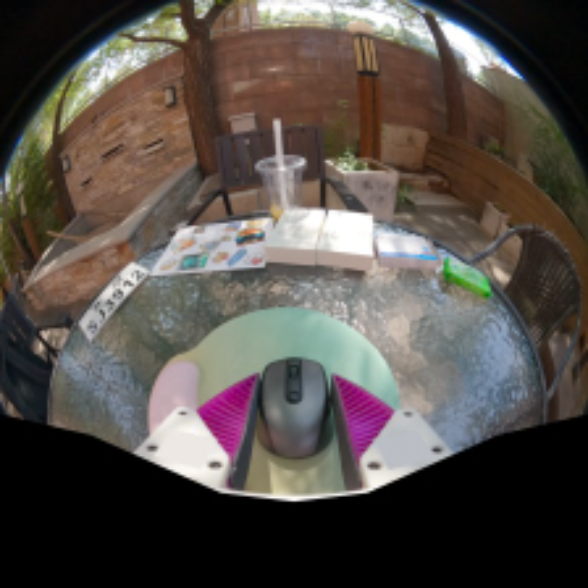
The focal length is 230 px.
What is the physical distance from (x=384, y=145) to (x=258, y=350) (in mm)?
3388

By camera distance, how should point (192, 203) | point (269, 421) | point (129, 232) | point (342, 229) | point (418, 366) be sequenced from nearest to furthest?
point (269, 421) → point (418, 366) → point (342, 229) → point (129, 232) → point (192, 203)

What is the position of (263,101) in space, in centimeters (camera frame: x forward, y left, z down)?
(214.8, 39.7, -248.7)

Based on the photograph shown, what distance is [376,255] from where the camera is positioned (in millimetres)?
328

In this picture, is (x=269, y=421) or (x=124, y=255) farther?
(x=124, y=255)

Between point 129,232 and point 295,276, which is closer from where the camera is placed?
point 295,276

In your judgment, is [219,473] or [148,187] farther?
[148,187]

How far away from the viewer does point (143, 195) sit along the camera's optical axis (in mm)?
2552

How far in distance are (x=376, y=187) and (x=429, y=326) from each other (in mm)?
1450

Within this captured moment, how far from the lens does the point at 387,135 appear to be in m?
2.410

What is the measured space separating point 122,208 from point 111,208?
242 mm

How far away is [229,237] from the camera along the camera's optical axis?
0.395 metres

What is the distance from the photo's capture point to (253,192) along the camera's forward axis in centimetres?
185.8

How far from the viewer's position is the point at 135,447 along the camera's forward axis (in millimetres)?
149

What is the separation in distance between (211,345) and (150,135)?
10.778 feet

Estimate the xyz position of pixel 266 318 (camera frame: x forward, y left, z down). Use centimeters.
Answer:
(26.0, 3.2, 2.9)

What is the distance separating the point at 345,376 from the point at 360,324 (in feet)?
0.224

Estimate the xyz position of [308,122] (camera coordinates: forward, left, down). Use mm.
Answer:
(2436, -187, -2292)

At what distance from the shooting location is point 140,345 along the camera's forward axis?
0.245 meters

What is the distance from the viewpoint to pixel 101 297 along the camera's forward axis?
1.029 ft

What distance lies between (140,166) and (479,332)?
361.3cm

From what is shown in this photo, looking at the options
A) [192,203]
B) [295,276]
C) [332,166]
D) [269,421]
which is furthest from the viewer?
[192,203]

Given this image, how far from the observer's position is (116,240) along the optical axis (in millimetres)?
1147
